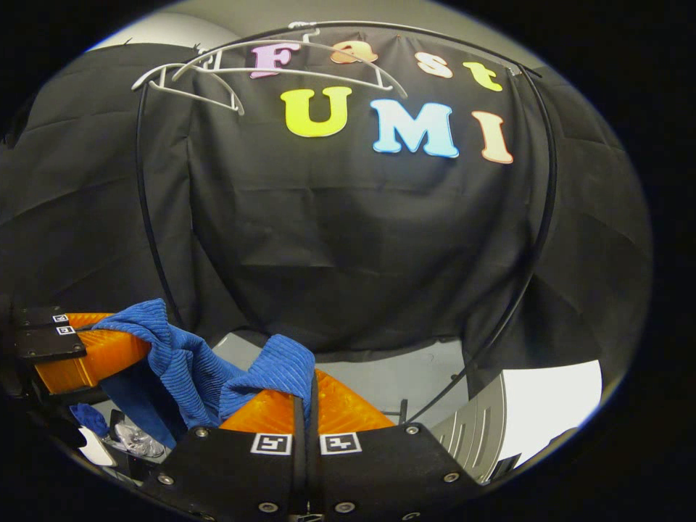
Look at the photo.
Along the camera's viewing axis, the spot at pixel (225,299) is 105.2 centimetres out.
The photo places the spot at pixel (325,324) at a depth of 107.4 centimetres.
Measured from the camera, the spot at pixel (378,117) is 77.5 centimetres away.
Along the camera's viewing axis, the spot at pixel (265,140) is 80.7 centimetres out.
distance from the spot at pixel (225,299) to the spot at pixel (378,117) is roughly 121.2 centimetres
The camera's distance to the spot at pixel (230,143) comes out to 79.3 centimetres.
The nearer to the camera, of the spot at pixel (425,113) and the spot at pixel (254,413), is the spot at pixel (254,413).
